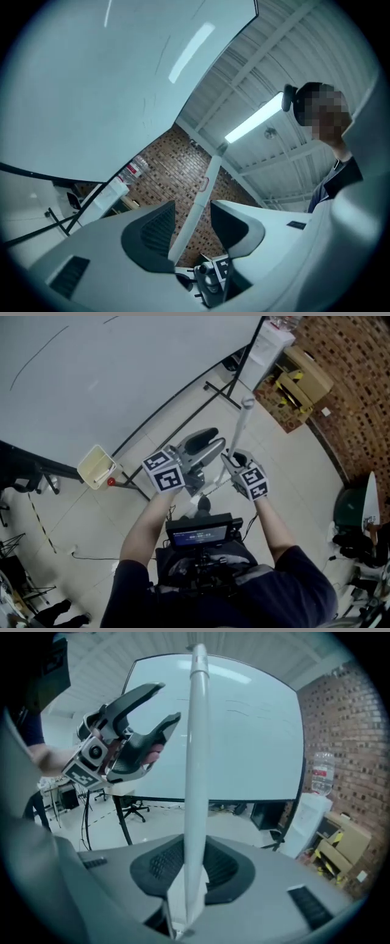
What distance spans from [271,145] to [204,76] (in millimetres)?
1876

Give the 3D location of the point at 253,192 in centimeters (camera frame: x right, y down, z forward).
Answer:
(183.7, 120.6, 224.8)

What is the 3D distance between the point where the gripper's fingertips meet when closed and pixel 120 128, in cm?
37.9

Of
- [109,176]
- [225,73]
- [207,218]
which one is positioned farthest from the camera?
[207,218]

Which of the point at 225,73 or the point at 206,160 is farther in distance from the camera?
the point at 206,160

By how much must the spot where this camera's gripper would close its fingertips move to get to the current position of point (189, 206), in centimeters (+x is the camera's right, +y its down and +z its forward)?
(-3.7, 90.5, 136.0)

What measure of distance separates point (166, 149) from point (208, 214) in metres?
1.486

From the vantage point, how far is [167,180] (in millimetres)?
1501

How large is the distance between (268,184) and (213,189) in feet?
5.686

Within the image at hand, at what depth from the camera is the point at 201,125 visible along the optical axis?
2.028 meters

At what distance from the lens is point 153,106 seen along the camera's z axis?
0.385 m

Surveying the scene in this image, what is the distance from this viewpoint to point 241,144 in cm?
192.6

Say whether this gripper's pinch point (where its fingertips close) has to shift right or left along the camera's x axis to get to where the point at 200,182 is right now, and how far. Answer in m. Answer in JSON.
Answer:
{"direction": "right", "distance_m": 0.172}

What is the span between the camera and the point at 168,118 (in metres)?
0.698

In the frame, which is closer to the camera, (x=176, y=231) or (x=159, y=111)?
(x=159, y=111)

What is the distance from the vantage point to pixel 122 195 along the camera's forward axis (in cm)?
92.8

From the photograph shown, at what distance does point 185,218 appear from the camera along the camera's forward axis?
1.356 m

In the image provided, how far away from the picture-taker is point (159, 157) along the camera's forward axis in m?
1.591

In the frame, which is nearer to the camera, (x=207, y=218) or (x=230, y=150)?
(x=207, y=218)

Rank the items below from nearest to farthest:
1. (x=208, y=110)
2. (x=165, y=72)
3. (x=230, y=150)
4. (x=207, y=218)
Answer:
1. (x=165, y=72)
2. (x=207, y=218)
3. (x=208, y=110)
4. (x=230, y=150)

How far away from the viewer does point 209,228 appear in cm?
142.7

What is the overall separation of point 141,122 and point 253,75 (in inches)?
66.47

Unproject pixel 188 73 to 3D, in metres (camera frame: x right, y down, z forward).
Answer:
(-0.013, -0.360, 0.351)

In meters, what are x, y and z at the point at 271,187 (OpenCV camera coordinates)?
(2.306, 1.042, 2.033)

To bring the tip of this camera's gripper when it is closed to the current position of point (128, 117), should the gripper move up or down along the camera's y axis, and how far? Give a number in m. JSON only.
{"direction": "up", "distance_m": 0.186}

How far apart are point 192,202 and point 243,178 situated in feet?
5.323

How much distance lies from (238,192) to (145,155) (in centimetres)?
222.5
